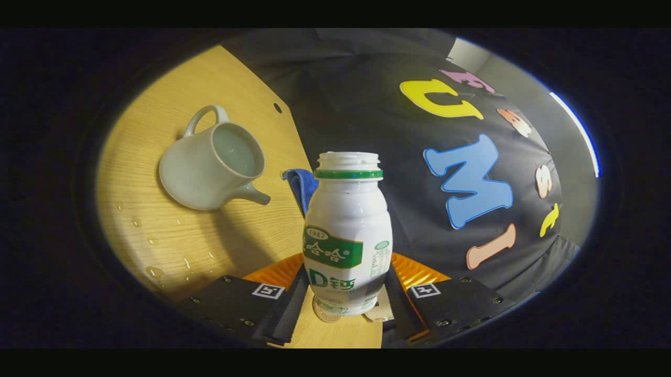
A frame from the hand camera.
Check whether the surface at column 424, row 166 lies at a greater depth than the surface at column 325, row 287. True or false? Answer: true
Check whether the surface at column 356, row 189 lies at a greater depth than the surface at column 372, row 151. True or false? Answer: false
Check whether the surface at column 460, row 215 lies at a greater depth than the surface at column 393, row 281. True or false? Answer: true
How far is the surface at column 349, row 195 located from the surface at column 460, row 215 in cm? Roughly is fine. Answer: 55
How distant is the surface at column 325, row 287 from the surface at column 424, row 166 in cm? Roughly is fine. Answer: 49
What's the depth of the surface at column 349, row 195 in this frame in cm? Roughly is fine. Answer: 9
In three-dimensional space, how far apart are the surface at column 372, row 151 and the surface at column 393, row 281 in cm? Roughly is fine. Answer: 45
